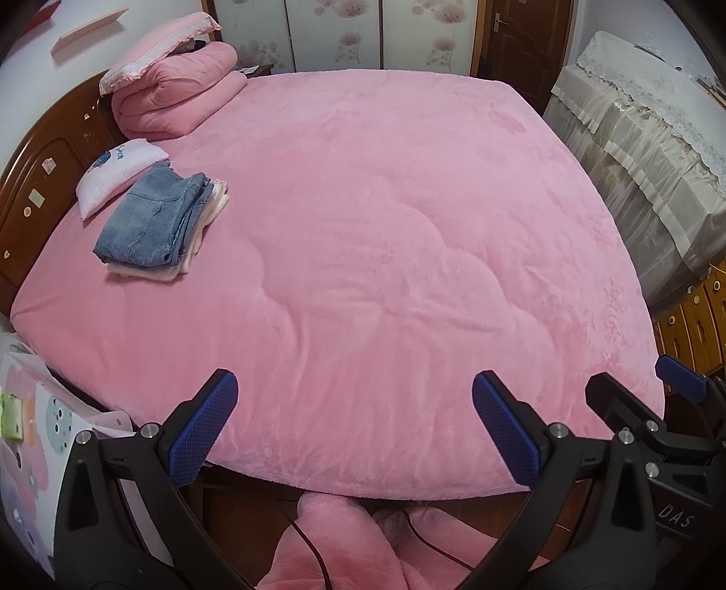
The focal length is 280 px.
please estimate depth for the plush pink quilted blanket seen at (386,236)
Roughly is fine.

22 inches.

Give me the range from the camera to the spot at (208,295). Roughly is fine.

20 inches.

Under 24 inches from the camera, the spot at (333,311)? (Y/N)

Y.

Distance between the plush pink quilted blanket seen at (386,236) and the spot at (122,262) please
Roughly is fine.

26 inches.

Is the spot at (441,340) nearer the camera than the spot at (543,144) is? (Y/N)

Y.

